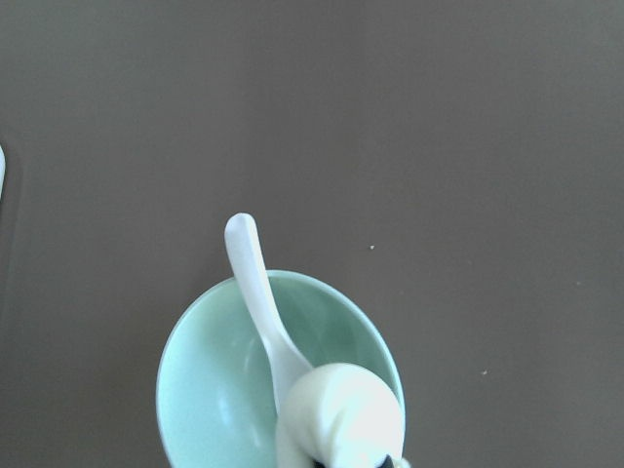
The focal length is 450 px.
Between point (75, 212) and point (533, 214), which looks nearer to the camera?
point (533, 214)

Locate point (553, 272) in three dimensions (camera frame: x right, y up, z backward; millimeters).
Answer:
(127, -21, -239)

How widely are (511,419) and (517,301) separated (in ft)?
0.204

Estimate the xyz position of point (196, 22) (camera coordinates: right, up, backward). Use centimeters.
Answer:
(-8.5, 15.4, -33.0)

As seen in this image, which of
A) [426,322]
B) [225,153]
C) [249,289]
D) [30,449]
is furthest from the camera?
[30,449]

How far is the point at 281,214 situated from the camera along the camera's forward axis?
29.2 cm

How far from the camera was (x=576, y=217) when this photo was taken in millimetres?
238

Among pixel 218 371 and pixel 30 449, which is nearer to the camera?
pixel 218 371

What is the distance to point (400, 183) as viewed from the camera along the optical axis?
27.0 cm

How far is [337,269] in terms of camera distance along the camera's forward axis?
0.908ft

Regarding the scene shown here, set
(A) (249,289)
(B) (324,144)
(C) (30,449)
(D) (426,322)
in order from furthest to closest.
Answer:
1. (C) (30,449)
2. (B) (324,144)
3. (D) (426,322)
4. (A) (249,289)

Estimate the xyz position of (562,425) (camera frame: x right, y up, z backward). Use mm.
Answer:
(128, -99, -231)

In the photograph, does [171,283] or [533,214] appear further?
[171,283]

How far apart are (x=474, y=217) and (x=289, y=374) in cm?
13.6

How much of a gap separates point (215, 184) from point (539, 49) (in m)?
0.214

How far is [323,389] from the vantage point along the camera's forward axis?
0.149 metres

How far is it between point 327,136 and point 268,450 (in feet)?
0.628

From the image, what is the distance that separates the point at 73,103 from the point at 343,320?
0.284 meters

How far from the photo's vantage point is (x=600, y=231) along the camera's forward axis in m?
0.234

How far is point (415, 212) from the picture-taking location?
10.43 inches

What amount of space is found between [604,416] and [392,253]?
13.4cm

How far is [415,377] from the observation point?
0.256 metres

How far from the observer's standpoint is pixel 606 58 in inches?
9.50
